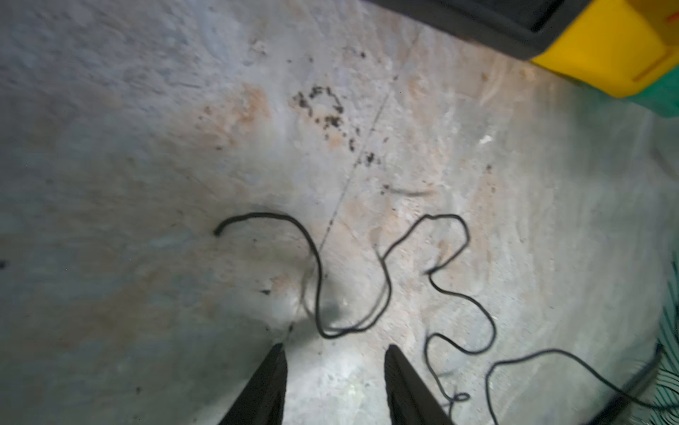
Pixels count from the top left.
In the picture from the camera on the wrist, what's the up/down difference between the yellow bin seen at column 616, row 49 and the gripper's direction line (meters)?
0.105 up
Is the yellow bin on the left or right of the gripper as seen in the photo?
right
The yellow bin: how far in front of the fingers, along the direction the hand points (meters)? Leave out the unit.
0.083
